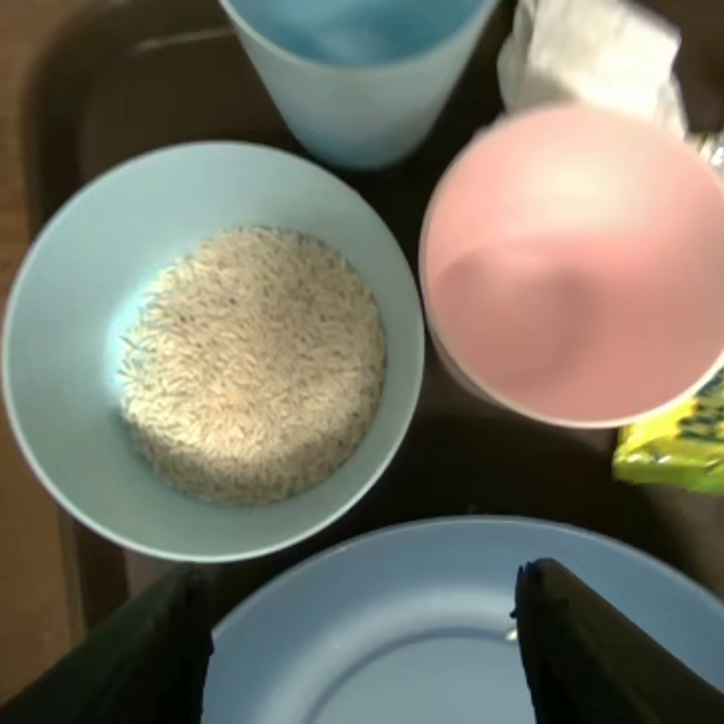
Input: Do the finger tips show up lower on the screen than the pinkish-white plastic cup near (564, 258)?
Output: Yep.
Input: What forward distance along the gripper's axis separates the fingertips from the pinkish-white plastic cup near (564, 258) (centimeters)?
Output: Approximately 13.2 cm.
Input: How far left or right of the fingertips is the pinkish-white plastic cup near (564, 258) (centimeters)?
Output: 6.4 cm to the right.
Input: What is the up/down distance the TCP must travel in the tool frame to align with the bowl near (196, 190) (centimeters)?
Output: 3.0 cm up.
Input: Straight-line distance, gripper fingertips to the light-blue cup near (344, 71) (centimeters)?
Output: Approximately 12.2 cm.
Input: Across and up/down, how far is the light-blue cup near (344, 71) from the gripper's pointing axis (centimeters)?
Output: 0.4 cm to the left, 6.6 cm up.
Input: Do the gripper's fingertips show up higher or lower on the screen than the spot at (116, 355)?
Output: Lower.
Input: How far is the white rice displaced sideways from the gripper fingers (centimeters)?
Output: 3.6 cm to the left.
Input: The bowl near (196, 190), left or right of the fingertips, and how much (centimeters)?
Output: 5.3 cm to the left.
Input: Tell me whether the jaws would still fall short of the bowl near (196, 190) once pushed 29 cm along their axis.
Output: Nope.
